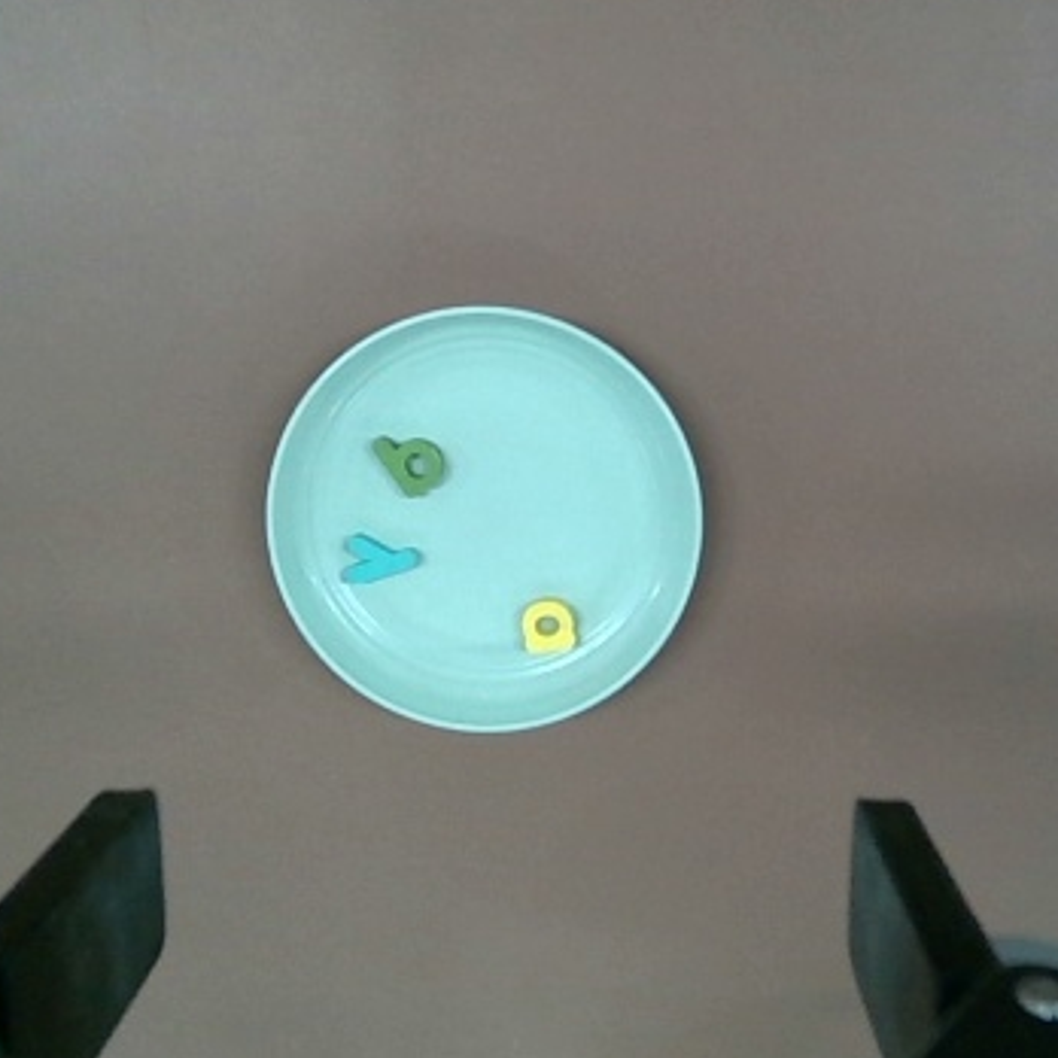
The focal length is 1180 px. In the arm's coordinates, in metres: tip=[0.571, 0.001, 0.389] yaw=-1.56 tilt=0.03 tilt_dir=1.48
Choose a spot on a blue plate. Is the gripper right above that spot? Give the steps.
Blue plate: at (481, 466)
Where the gripper would land: (587, 431)
Offset right in the picture ~ -0.050 m
Offset up in the picture ~ -0.015 m
Picture right, in the arm's axes = (cos(yaw), sin(yaw)) = (cos(-1.56), sin(-1.56)) = (0.011, -1.000)
Picture up, in the arm's axes = (-sin(yaw), cos(yaw)) = (1.000, 0.011)
Move = offset right * picture right + offset up * picture up = -0.050 * (0.011, -1.000) + (-0.015) * (1.000, 0.011) = (-0.016, 0.050) m
New position = tip + move = (0.571, 0.001) + (-0.016, 0.050) = (0.555, 0.051) m
Distance to move = sqrt((-0.016)**2 + 0.050**2) = 0.052 m
Lined up (within 0.02 m)? 0.052 >= 0.02, so no
